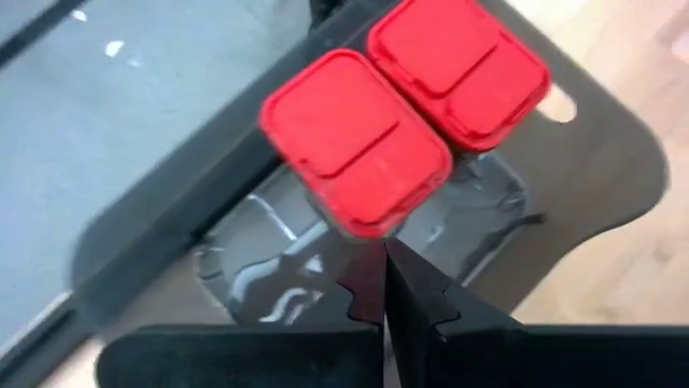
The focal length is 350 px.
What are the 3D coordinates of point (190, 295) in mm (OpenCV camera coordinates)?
(-86, 54, 190)

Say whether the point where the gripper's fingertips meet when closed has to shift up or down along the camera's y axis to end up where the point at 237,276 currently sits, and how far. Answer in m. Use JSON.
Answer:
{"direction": "down", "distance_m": 0.025}

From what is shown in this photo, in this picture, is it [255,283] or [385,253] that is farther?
[255,283]

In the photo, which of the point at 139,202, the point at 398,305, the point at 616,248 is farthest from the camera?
the point at 616,248

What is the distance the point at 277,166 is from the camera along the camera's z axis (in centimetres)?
20.1

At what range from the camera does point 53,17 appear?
3.865ft

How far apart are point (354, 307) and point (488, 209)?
161mm

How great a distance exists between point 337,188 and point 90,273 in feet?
0.309

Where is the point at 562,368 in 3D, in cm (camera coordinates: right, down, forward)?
(2.1, 1.7, 3.4)

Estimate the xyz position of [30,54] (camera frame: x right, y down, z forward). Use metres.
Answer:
(-1.059, -0.477, 1.157)

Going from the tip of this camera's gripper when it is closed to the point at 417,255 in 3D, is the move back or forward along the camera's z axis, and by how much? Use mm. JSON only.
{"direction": "back", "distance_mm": 19}

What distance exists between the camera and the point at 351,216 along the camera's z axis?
0.119 m

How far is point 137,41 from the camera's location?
1163mm

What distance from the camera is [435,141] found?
12.1 centimetres

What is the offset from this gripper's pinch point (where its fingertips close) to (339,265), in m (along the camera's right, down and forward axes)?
(-0.014, 0.020, 0.088)

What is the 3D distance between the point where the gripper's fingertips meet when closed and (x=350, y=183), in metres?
0.027

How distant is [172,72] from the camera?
114.8cm

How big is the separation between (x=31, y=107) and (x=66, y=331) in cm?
133.4

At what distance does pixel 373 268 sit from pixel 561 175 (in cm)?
12.4

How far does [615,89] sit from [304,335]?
0.261 m

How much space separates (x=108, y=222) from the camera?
12.2cm

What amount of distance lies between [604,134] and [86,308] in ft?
0.671

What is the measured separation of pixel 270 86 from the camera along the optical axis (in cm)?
13.0

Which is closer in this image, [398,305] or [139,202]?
[398,305]

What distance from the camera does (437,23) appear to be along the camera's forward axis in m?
0.128

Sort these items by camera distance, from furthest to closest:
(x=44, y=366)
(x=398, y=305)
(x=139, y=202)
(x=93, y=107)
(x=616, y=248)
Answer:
(x=93, y=107), (x=616, y=248), (x=44, y=366), (x=139, y=202), (x=398, y=305)

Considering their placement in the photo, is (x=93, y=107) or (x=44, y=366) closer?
(x=44, y=366)
